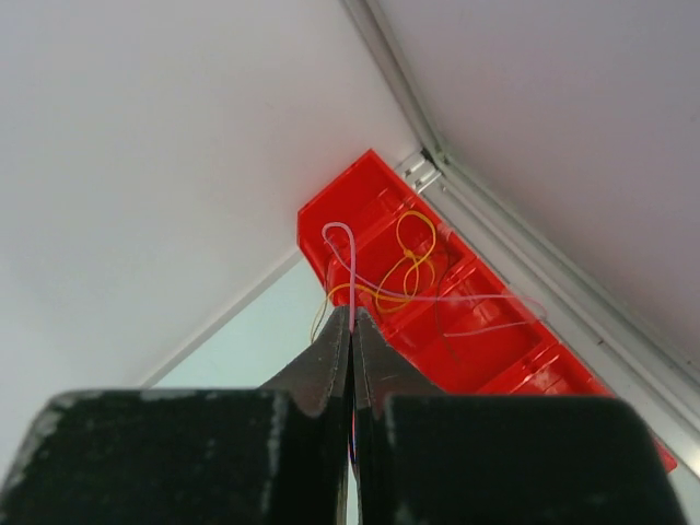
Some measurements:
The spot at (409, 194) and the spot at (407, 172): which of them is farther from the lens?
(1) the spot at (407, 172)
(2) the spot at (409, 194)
(1) the spot at (407, 172)
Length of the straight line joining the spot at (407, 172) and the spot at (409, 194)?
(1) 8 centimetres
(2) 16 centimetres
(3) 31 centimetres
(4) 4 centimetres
(2) 16 centimetres
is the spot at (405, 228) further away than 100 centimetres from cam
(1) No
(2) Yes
(1) No
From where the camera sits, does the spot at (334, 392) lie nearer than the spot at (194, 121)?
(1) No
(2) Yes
(2) Yes
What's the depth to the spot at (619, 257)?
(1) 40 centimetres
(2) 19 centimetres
(1) 40 centimetres
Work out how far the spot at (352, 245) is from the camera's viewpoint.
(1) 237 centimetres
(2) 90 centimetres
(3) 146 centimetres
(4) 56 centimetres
(4) 56 centimetres
